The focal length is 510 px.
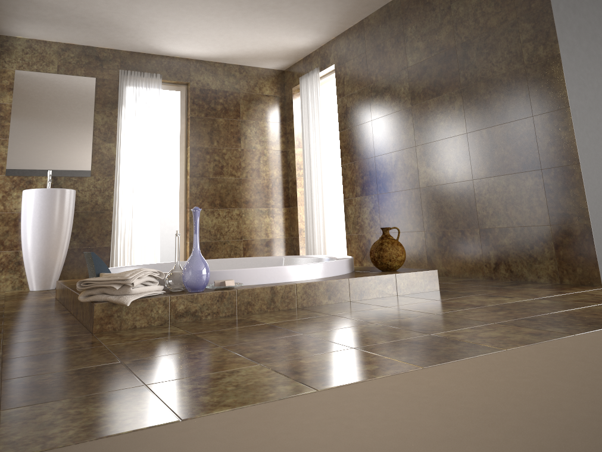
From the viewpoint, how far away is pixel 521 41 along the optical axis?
338cm

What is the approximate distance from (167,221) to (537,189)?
6.14 m

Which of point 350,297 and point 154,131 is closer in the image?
point 350,297

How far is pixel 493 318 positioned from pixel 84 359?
5.09 ft

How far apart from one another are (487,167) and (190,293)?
7.64 feet

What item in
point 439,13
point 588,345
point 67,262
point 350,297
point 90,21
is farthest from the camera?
point 67,262

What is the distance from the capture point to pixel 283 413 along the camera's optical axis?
1.22m

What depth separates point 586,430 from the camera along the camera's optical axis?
40.8 inches

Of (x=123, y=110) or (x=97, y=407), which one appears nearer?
(x=97, y=407)

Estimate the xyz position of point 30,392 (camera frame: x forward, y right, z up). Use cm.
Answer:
(148, -71, -42)

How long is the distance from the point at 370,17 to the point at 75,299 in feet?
11.9

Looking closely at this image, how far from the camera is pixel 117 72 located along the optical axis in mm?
5495

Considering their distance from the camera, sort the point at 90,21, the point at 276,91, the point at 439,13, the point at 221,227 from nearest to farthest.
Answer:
the point at 439,13 < the point at 90,21 < the point at 221,227 < the point at 276,91

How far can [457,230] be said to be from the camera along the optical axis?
160 inches

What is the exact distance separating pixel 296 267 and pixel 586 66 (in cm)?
232

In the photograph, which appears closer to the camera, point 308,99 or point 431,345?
point 431,345

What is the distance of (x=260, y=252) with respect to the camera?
628cm

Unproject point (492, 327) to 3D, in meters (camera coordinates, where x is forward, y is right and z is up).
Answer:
(2.05, 0.71, -0.36)

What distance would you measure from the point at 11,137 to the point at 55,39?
3.63 feet

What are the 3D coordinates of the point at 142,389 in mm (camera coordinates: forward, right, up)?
(1452, -407, -407)

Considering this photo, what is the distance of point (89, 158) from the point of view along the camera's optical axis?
5.35m

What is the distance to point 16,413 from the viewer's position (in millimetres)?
1308

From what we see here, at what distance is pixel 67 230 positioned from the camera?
4943mm
